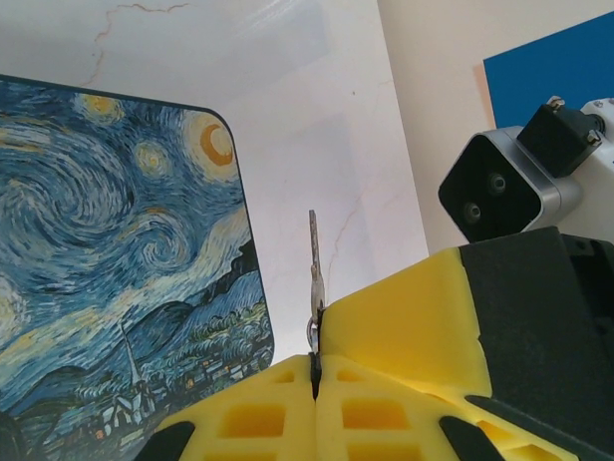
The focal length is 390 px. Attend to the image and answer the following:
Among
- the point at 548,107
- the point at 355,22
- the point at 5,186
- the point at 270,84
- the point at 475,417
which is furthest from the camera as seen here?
the point at 355,22

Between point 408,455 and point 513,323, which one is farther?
point 513,323

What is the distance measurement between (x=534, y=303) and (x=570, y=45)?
602 millimetres

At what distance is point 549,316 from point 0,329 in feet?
0.462

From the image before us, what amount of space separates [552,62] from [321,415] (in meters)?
0.646

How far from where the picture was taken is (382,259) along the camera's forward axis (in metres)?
0.486

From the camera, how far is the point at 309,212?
14.60 inches

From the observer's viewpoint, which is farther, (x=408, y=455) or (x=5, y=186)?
(x=5, y=186)

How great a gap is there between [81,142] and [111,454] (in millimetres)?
103

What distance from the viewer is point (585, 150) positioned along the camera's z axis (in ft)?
0.435

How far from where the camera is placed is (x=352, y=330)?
0.311ft

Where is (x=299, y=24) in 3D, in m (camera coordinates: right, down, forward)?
(-0.008, -0.217, 0.412)

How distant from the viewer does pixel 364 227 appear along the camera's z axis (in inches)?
18.10

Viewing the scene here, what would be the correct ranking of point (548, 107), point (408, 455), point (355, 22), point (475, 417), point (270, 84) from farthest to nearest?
point (355, 22), point (270, 84), point (548, 107), point (475, 417), point (408, 455)

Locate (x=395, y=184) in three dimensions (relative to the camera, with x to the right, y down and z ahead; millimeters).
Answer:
(126, -66, 559)

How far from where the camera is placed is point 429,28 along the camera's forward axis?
62.2 centimetres

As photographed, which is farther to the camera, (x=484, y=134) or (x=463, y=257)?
(x=484, y=134)

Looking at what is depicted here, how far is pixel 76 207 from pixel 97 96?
0.042m

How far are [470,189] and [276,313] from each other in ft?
0.640

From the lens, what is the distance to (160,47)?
0.260 metres

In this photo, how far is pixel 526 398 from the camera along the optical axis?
0.250 feet

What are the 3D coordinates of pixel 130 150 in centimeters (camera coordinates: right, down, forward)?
(-6.7, -3.0, 14.7)

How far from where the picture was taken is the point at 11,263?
0.112m
